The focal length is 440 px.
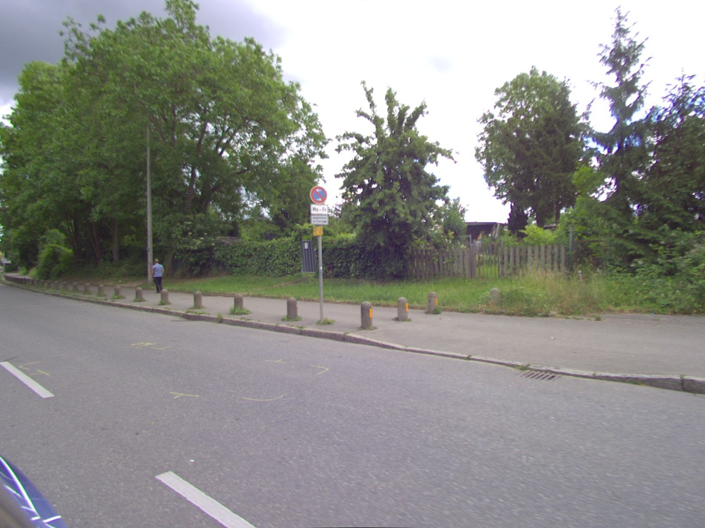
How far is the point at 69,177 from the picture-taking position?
110ft

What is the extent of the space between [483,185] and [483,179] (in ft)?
2.62

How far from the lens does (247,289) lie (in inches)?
840

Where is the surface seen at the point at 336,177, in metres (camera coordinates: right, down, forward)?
(-0.71, -3.85, 20.01)

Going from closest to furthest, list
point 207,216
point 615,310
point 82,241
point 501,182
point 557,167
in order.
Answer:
point 615,310, point 557,167, point 207,216, point 501,182, point 82,241

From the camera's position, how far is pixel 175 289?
24.8 m

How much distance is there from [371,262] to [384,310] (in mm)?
7865

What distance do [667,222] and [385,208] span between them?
9.36 metres

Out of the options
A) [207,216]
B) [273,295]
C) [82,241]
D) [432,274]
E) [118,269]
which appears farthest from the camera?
[82,241]

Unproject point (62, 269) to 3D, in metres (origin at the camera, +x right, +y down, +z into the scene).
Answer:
(-30.00, 0.53, 46.48)

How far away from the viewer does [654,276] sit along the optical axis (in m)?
12.7

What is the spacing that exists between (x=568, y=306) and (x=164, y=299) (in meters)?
16.7

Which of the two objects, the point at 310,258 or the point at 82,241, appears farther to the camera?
the point at 82,241

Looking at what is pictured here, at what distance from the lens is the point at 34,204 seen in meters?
35.3

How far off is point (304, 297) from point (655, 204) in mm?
12081

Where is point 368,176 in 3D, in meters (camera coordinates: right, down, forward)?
(0.68, -3.50, 18.02)

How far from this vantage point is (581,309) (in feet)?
34.1

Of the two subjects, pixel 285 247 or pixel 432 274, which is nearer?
pixel 432 274

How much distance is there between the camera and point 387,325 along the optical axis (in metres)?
10.3

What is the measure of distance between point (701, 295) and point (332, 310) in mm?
9521

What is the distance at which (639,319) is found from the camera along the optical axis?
9718mm

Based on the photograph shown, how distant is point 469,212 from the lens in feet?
148

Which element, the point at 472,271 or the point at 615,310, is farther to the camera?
the point at 472,271
